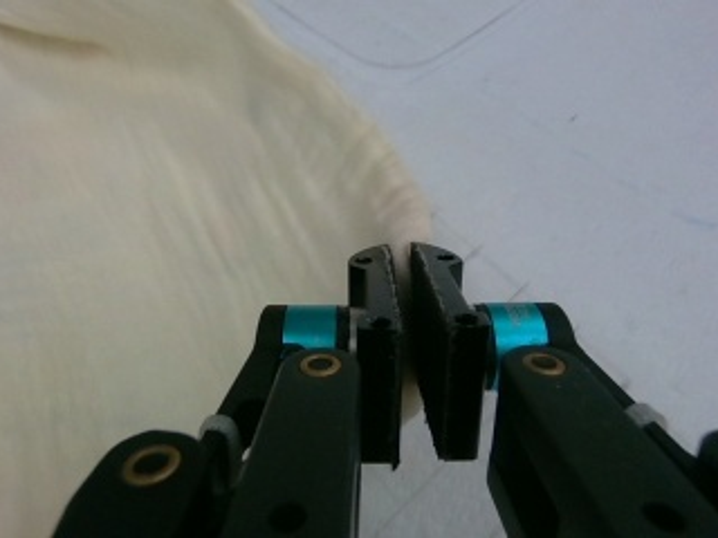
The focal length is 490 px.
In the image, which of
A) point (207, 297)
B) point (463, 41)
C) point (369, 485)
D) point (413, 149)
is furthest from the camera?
point (463, 41)

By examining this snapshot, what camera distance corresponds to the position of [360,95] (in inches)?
7.70

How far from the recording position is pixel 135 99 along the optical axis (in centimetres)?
18.7

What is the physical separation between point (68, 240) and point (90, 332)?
0.038m

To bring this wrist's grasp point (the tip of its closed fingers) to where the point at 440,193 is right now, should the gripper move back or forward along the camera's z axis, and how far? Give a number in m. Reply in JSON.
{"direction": "forward", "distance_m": 0.060}

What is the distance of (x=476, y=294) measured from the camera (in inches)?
6.05

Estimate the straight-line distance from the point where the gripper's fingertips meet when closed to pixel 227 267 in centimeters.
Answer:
6.9

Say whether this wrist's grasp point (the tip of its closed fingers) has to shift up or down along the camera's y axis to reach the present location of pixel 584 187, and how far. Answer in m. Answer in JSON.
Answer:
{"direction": "up", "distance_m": 0.035}

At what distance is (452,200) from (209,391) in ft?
0.331

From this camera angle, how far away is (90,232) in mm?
168

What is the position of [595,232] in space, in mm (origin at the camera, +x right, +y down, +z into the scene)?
(79, -12, 164)

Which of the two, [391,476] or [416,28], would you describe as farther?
[416,28]

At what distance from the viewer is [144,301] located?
0.508 feet

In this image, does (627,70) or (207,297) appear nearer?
(207,297)

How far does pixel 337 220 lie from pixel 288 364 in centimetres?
8.5

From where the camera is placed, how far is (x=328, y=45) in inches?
8.29

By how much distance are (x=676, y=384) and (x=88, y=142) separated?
21.5 centimetres

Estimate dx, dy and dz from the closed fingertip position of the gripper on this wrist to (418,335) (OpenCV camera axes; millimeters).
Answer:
(5, 7, -16)

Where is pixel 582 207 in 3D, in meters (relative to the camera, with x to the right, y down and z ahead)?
(0.076, -0.021, 0.168)

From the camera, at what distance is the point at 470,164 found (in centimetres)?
17.8

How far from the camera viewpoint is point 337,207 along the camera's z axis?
15.1cm

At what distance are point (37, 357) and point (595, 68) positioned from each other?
231mm

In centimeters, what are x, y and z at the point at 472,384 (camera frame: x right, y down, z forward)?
(1.8, 1.9, 7.9)

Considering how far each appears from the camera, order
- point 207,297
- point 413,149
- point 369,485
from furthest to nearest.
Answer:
1. point 413,149
2. point 207,297
3. point 369,485

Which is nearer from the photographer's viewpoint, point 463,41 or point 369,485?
point 369,485

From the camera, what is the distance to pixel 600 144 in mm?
181

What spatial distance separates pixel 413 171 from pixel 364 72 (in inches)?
2.17
